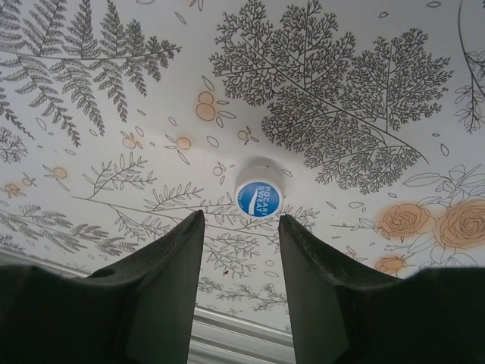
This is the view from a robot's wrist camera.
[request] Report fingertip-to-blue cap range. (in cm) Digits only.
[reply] 2.8
